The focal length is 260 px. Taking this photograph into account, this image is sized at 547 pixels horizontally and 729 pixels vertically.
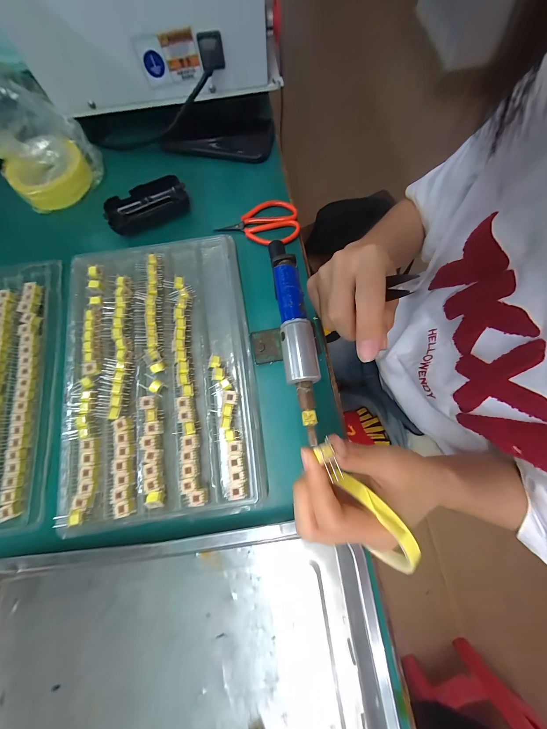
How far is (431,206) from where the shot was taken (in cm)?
32.2

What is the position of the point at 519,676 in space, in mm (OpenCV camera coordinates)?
(1263, 1605, 1324)

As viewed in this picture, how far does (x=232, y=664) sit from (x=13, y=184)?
2.063 feet

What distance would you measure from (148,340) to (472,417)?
1.230ft

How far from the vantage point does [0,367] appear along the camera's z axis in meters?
0.30

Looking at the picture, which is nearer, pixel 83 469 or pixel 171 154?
pixel 83 469

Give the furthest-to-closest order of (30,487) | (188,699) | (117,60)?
(117,60)
(30,487)
(188,699)

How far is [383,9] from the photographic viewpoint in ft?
2.03

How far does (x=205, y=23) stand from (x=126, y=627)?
0.65 metres

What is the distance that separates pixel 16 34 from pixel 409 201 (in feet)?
2.01

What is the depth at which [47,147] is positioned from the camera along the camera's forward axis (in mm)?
341

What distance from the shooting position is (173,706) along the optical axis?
23.1 cm

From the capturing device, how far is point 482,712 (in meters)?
0.62

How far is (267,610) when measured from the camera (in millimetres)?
245

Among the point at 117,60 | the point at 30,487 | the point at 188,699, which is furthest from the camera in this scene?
the point at 117,60

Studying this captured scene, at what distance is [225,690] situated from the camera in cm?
23.2

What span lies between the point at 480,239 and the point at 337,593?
0.37 meters

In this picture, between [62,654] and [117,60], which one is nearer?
[62,654]

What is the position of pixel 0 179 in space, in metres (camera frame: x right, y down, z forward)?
(-0.387, -0.262, 0.364)

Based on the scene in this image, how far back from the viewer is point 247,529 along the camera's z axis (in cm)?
24.2

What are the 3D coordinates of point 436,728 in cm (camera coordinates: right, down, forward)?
(38.4, 85.9, 60.7)

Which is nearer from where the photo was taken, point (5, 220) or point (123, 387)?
point (123, 387)

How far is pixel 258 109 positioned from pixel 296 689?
71.4 centimetres
